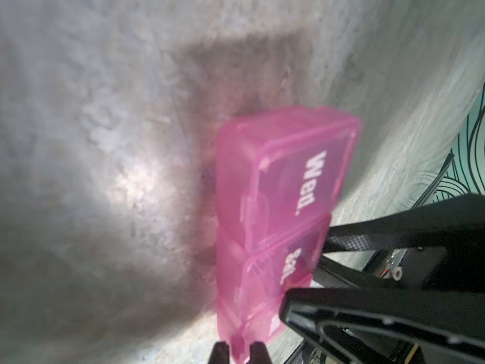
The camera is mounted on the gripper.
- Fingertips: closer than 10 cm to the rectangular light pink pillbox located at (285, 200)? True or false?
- true
